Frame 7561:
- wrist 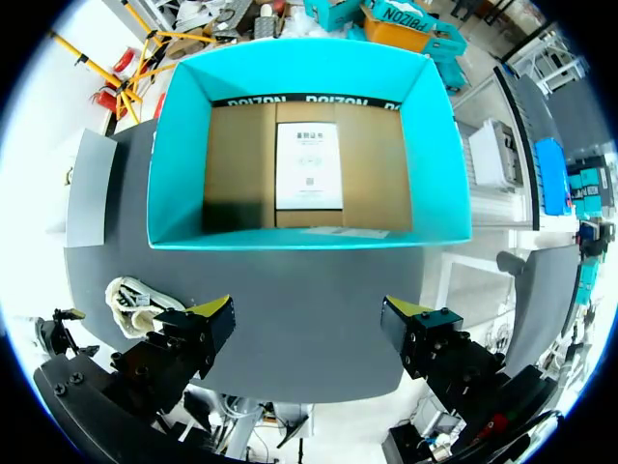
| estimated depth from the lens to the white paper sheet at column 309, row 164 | 34.9 cm |
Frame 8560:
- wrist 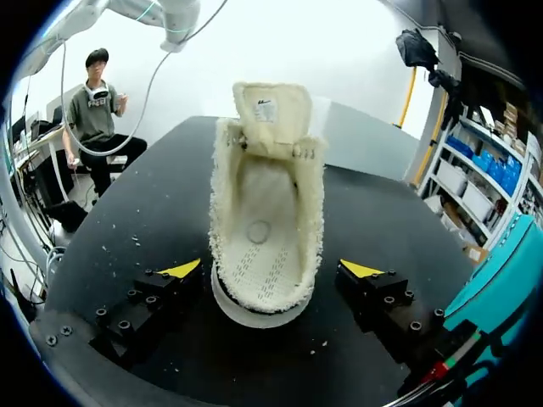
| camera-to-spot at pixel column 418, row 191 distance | 175.6 cm |
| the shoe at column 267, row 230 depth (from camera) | 17.1 cm |
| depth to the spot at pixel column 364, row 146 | 35.8 cm |
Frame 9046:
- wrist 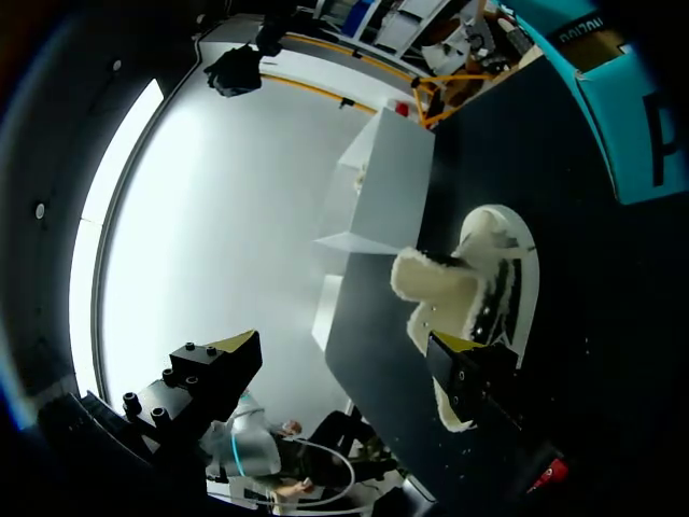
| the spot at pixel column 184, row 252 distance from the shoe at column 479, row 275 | 176.4 cm |
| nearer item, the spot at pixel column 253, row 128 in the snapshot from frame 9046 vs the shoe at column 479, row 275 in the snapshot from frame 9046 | The shoe at column 479, row 275 in the snapshot from frame 9046 |
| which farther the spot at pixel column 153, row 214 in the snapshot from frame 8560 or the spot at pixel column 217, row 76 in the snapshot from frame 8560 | The spot at pixel column 217, row 76 in the snapshot from frame 8560 |
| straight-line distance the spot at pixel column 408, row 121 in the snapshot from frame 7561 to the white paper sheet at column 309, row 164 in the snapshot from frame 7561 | 21.3 cm |
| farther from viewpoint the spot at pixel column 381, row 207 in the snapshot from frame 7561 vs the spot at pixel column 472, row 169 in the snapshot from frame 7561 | The spot at pixel column 472, row 169 in the snapshot from frame 7561 |
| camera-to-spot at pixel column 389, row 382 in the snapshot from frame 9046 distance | 37.6 cm |
